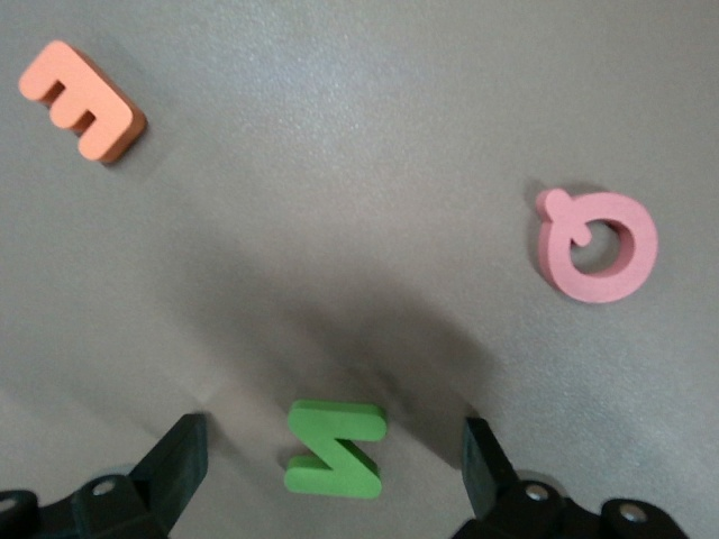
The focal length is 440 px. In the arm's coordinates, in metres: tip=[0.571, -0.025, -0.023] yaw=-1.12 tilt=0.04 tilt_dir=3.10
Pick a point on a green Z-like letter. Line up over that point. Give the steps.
Green Z-like letter: at (340, 471)
Where the gripper would land: (335, 438)
Offset right in the image ≈ 0.004 m
Offset up in the image ≈ 0.000 m
Image right, in the arm's axes = (cos(yaw), sin(yaw)) = (cos(-1.12), sin(-1.12)) = (0.436, -0.900)
Image up, in the arm's axes = (-sin(yaw), cos(yaw)) = (0.900, 0.436)
Move = offset right × image right + offset up × image up = 0.004 × (0.436, -0.900) + 0.000 × (0.900, 0.436) = (0.002, -0.004) m
Target = tip + move = (0.571, -0.025) + (0.002, -0.004) = (0.573, -0.029) m
Distance to move = √(0.002² + (-0.004)²) = 0.004 m
Lined up before the move (within 0.02 m)? 0.004 < 0.02, so yes
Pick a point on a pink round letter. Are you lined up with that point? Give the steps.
Pink round letter: at (565, 213)
Where the gripper would land: (335, 438)
Offset right in the image ≈ 0.072 m
Offset up in the image ≈ 0.082 m
Image right, in the arm's axes = (cos(yaw), sin(yaw)) = (cos(-1.12), sin(-1.12)) = (0.436, -0.900)
Image up, in the arm's axes = (-sin(yaw), cos(yaw)) = (0.900, 0.436)
Move = offset right × image right + offset up × image up = 0.072 × (0.436, -0.900) + 0.082 × (0.900, 0.436) = (0.105, -0.029) m
Target = tip + move = (0.571, -0.025) + (0.105, -0.029) = (0.676, -0.054) m
Distance to move = √(0.105² + (-0.029)²) = 0.109 m
Lined up (within 0.02 m)? 0.109 ≥ 0.02, so no
